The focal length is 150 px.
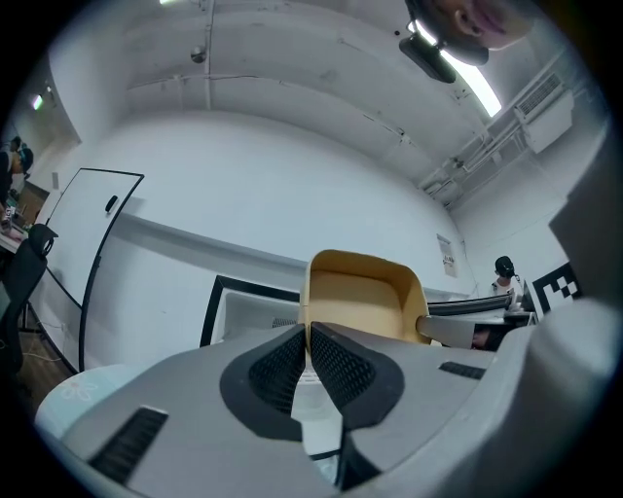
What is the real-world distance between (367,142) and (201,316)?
2314 mm

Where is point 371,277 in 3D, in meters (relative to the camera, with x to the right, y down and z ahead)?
(0.079, 0.039, 0.185)

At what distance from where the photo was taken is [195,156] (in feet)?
2.957

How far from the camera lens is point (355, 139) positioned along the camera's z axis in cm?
151.7

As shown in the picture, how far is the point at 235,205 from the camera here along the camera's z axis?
0.868 metres

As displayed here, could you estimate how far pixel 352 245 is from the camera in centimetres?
103.9

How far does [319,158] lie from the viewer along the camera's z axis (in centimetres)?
131.4

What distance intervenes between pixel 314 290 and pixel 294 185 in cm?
107.4

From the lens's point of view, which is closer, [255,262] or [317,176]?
[255,262]

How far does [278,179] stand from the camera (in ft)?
3.456

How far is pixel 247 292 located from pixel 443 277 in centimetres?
192.9

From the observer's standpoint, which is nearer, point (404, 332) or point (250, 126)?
point (404, 332)

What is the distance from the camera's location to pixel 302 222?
0.976m

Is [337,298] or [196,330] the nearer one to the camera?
[337,298]

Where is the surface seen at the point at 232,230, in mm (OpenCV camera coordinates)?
(-472, -111, 809)

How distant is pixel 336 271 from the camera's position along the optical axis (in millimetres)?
171

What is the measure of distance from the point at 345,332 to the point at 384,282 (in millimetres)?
125
